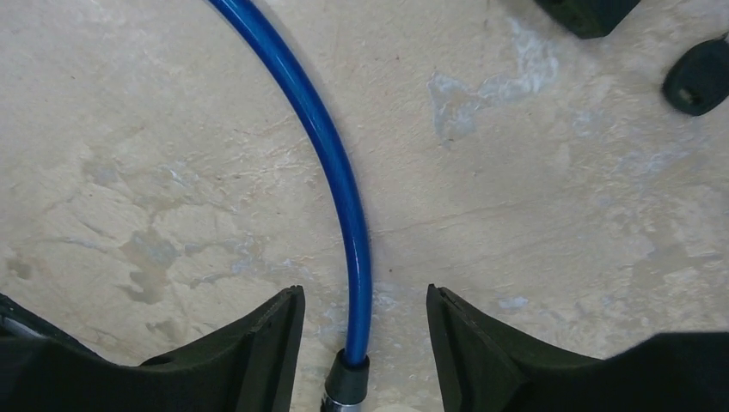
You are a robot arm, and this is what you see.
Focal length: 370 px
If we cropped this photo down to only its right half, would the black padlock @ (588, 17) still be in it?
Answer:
yes
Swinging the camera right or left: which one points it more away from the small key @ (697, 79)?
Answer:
left
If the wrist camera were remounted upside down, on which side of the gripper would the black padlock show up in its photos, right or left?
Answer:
left
